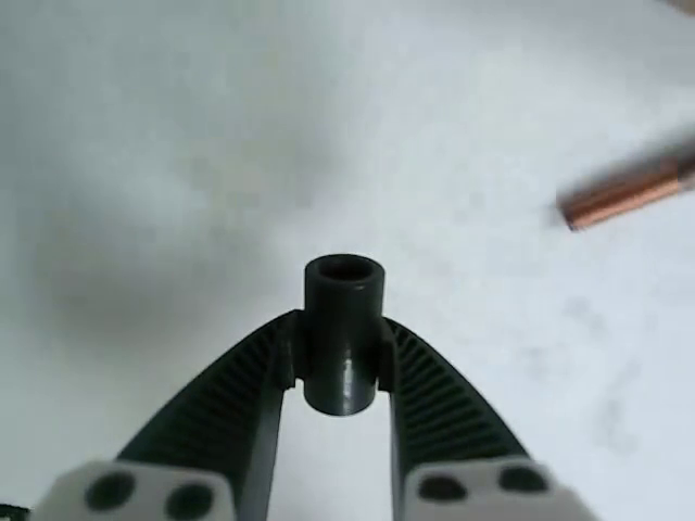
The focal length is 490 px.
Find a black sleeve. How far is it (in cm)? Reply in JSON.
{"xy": [342, 288], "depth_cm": 11.2}
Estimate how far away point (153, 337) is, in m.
0.174
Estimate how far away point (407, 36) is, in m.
0.123
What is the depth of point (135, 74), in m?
0.129
